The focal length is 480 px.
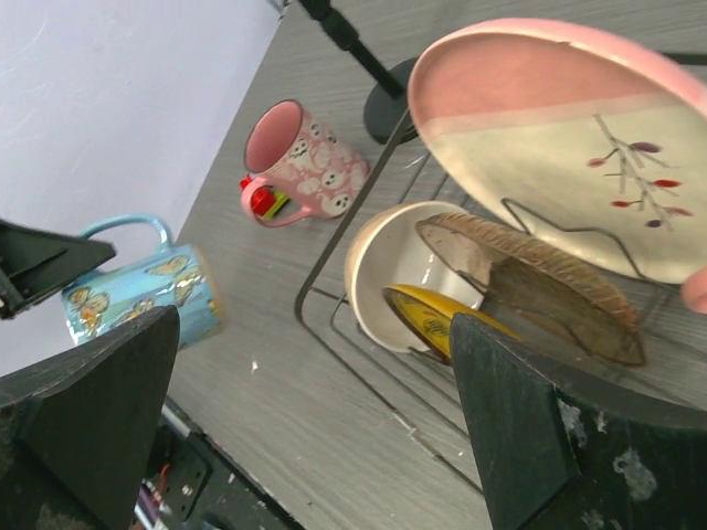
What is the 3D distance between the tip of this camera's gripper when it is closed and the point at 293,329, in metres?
0.396

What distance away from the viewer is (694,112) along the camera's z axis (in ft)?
0.618

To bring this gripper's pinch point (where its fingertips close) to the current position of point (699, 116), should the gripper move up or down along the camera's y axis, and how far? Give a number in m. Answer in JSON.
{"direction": "up", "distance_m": 0.075}

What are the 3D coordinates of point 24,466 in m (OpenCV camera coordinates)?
(-0.051, 0.031, 0.070)

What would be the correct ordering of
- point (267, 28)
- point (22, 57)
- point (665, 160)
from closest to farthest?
point (665, 160), point (22, 57), point (267, 28)

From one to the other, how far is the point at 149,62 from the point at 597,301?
790 millimetres

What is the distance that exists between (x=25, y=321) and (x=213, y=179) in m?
0.372

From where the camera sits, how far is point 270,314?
573 millimetres

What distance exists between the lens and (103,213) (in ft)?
2.502

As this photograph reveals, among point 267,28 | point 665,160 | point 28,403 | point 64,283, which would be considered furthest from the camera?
point 267,28

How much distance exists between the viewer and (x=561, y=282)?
0.767 feet

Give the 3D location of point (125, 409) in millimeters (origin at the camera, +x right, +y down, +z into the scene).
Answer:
(-53, 34, 107)

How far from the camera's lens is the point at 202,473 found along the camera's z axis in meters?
0.528

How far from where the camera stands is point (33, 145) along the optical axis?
2.211 feet

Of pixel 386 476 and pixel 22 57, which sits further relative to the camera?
pixel 22 57

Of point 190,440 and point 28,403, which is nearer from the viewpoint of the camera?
point 28,403

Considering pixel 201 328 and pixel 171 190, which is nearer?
pixel 201 328

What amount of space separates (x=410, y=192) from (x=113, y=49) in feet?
1.844

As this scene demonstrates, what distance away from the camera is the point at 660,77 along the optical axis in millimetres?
188

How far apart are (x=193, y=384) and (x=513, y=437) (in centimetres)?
58.0

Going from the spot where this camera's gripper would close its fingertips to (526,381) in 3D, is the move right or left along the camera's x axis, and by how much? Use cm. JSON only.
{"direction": "right", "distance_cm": 4.8}

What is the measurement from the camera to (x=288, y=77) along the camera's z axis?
756 millimetres

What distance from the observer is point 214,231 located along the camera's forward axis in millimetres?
722

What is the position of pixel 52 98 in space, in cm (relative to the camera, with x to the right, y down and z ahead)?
(-45.1, -24.9, 68.1)

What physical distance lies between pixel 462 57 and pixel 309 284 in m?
0.299

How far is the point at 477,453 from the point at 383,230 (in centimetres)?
22.5

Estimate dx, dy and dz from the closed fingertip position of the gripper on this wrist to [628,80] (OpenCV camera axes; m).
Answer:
(0.126, -0.093, 0.054)
